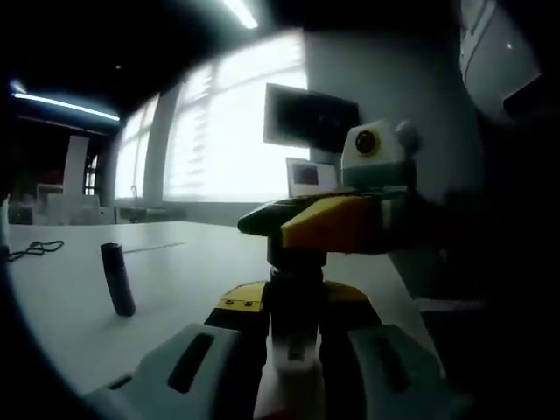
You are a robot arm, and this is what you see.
> Between the spot at pixel (218, 99) and the spot at pixel (359, 52), what's the distance in m?
Approx. 1.36 m.
> From this vantage point, how far off is the spot at pixel (225, 80) in m?
Approx. 1.52 m.
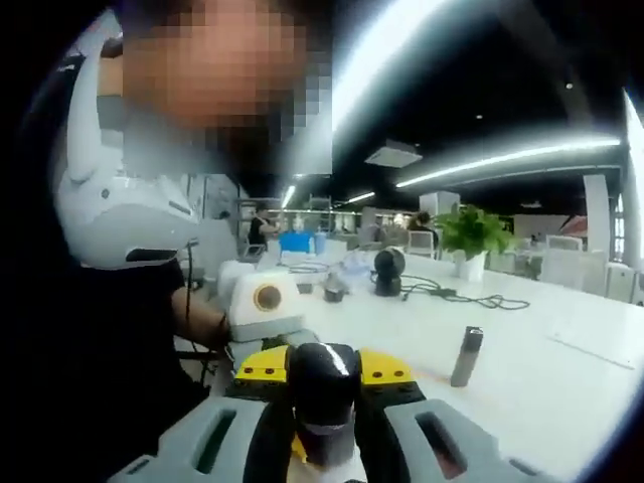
> Between the spot at pixel (338, 286) and the spot at pixel (372, 105), what's the distance in m?
Approx. 2.68 m.
> From this vantage point, how far off is the spot at pixel (496, 252) in m?
Approx. 0.66 m.
